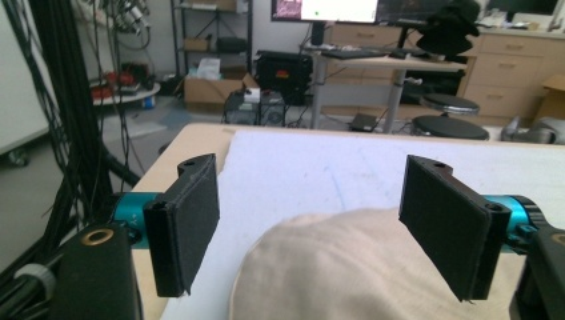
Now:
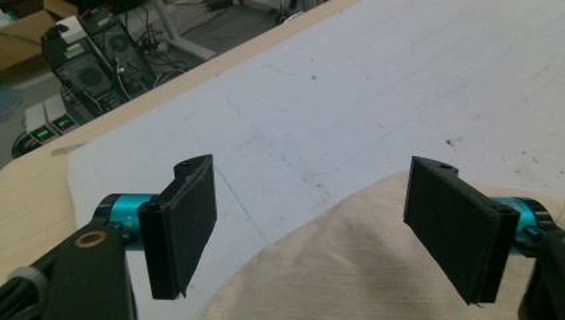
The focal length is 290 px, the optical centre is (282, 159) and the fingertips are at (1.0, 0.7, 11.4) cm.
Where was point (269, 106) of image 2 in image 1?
[389, 165]
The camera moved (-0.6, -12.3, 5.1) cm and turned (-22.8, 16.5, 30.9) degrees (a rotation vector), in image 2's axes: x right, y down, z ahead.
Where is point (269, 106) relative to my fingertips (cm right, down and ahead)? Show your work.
Match in image 1: (389, 165)
Lens distortion: small
Corrected for the turn = (389, 165) rotated by (22.8, -16.5, -30.9) degrees = (266, 14)
Shift in y = 14 - 106 = -92 px
Pixels from centre = 14 - 159 = -145 px
Depth = (focal length * move down - pixels from centre * move ahead) / shift = (290 * (-12.3) - (-145) * 5.1) / (-92) = (-3567 - (-739.5)) / (-92) = -2827.5 / (-92) = 30.7 cm
Right of the camera = (x - centre x) * depth / focal length = (269 - 282) * 30.7 / 290 = -1.4 cm
Down from the camera = (y - centre y) * depth / focal length = (106 - 159) * 30.7 / 290 = -5.6 cm
Offset = (right, down, depth) - fingertips = (-1.4, -5.6, 30.7) - (1.0, 0.7, 11.4) = (-2.4, -6.3, 19.3) cm
Would closing now pinch that exact spot? no
